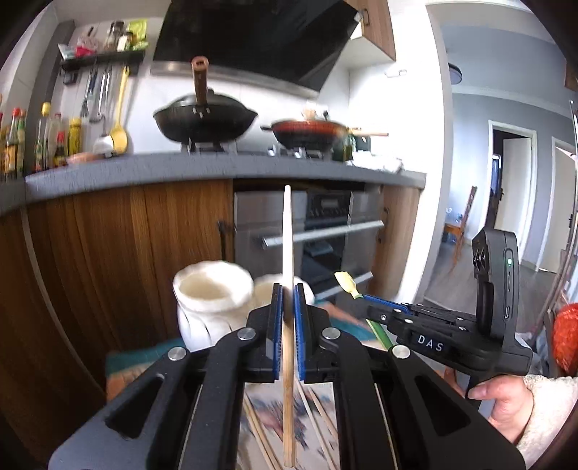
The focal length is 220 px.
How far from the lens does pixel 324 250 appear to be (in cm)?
68.6

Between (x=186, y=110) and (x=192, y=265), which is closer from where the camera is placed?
(x=192, y=265)

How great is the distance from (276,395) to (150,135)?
981 millimetres

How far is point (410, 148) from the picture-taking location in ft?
3.373

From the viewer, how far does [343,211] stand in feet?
2.248

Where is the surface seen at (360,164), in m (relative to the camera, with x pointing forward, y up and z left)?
(0.936, 0.332, -0.337)

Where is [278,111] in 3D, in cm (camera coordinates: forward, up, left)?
(104.5, 66.3, 4.0)

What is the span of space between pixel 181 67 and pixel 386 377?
107.7 centimetres

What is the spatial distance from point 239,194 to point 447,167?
3.722 feet

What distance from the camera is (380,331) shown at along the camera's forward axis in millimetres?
198

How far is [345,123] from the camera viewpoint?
1.324 metres

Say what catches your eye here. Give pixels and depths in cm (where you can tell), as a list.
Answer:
- wooden chopstick [287, 253]: 14.0 cm
- black wok [206, 123]: 54.1 cm
- doorway [513, 188]
- red pan [311, 130]: 76.8 cm
- grey worktop [145, 170]: 31.4 cm
- white two-cup ceramic holder [213, 307]: 18.8 cm

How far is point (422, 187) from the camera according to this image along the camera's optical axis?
39.46 inches

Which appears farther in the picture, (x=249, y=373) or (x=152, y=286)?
(x=152, y=286)

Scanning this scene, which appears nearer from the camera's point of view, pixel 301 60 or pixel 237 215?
pixel 237 215

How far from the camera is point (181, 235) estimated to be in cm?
41.6

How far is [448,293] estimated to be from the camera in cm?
139.3

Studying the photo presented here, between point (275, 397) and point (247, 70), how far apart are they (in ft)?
3.784
